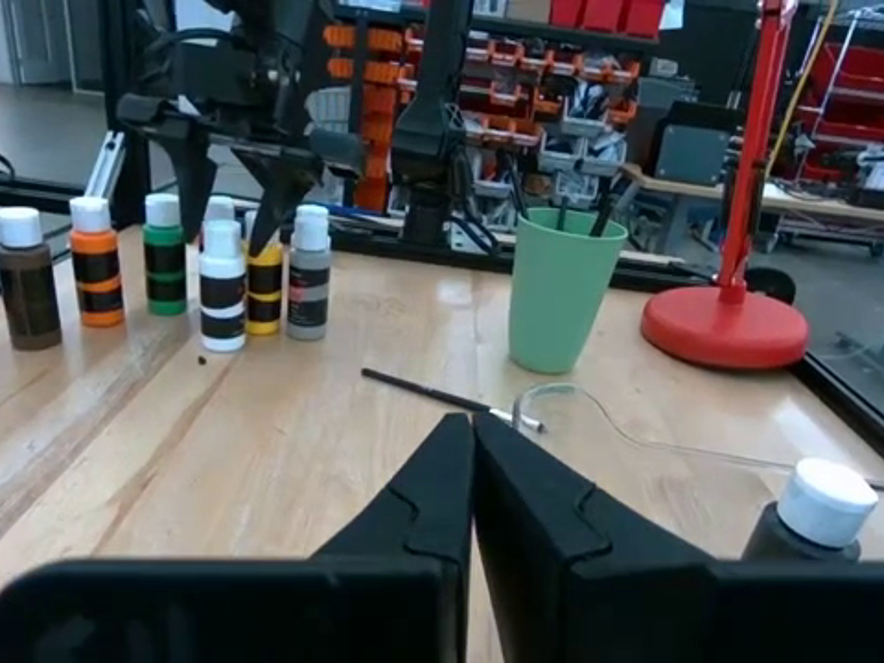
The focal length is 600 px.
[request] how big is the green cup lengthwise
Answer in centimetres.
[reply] 13.7
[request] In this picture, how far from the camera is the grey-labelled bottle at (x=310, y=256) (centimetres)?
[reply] 48.0
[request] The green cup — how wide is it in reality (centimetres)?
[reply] 7.4
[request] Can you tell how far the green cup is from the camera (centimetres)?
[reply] 45.0
